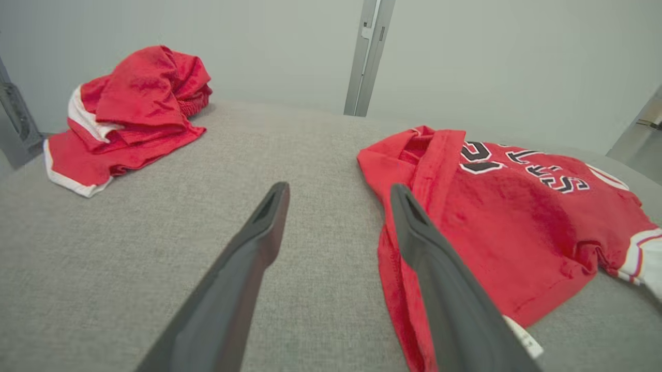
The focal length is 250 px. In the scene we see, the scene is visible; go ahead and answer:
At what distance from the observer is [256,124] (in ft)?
1.216

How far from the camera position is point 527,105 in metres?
0.790

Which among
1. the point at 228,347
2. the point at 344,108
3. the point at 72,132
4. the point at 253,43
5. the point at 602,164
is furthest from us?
the point at 344,108

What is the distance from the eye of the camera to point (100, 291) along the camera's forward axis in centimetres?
16.1

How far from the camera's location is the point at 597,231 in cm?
23.1

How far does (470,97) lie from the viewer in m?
0.771

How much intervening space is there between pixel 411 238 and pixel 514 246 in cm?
22.0

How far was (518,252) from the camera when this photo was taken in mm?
231

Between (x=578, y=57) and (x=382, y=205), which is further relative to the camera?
(x=578, y=57)

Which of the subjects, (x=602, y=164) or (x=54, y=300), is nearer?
(x=54, y=300)

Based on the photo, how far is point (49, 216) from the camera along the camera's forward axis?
198 mm

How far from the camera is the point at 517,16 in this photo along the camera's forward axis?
644 mm

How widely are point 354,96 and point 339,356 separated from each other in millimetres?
703

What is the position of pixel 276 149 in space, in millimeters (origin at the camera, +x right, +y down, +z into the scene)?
(-69, -35, 319)

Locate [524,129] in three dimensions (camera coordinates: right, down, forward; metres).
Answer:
(0.658, -0.164, 0.842)

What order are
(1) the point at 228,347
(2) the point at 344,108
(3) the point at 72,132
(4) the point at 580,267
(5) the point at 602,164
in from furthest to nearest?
(2) the point at 344,108
(5) the point at 602,164
(3) the point at 72,132
(4) the point at 580,267
(1) the point at 228,347

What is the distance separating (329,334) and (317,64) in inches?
26.87

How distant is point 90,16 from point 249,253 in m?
0.909

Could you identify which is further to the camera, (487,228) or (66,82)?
(66,82)

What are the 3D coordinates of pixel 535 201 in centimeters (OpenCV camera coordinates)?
(20.6, 2.4, 25.0)

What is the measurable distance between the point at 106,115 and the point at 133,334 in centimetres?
24.8

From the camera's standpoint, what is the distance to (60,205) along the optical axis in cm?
20.9

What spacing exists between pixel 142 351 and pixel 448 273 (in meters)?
0.179
